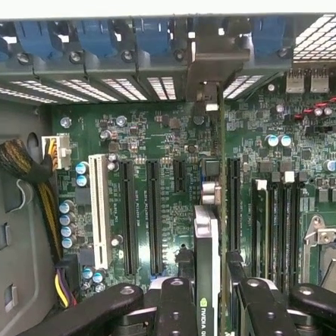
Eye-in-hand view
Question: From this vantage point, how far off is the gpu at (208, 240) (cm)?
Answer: 13.9 cm

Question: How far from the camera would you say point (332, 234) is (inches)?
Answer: 8.9 in

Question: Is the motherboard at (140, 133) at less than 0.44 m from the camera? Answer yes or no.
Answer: yes

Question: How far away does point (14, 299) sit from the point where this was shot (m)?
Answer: 0.191 m

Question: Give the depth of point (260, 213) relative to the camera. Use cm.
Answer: 21.3 cm

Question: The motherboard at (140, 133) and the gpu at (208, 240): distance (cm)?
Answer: 11.6 cm

